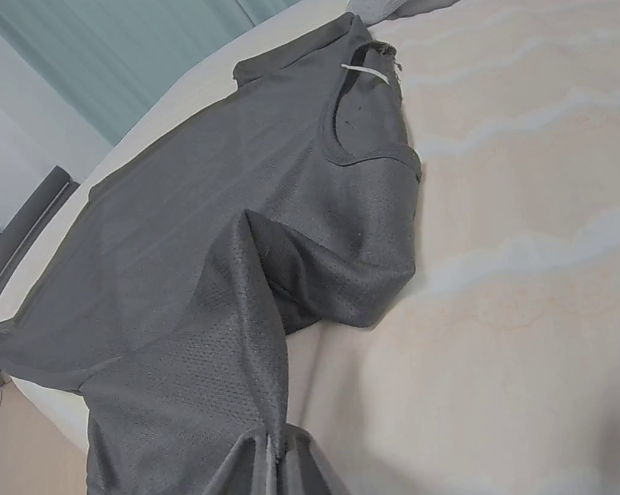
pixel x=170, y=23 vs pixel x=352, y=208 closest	pixel x=352, y=208
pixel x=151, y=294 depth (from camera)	19.2 centimetres
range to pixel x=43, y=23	143.9 centimetres
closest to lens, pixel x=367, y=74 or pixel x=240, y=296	pixel x=240, y=296
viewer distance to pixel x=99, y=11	142.2 centimetres
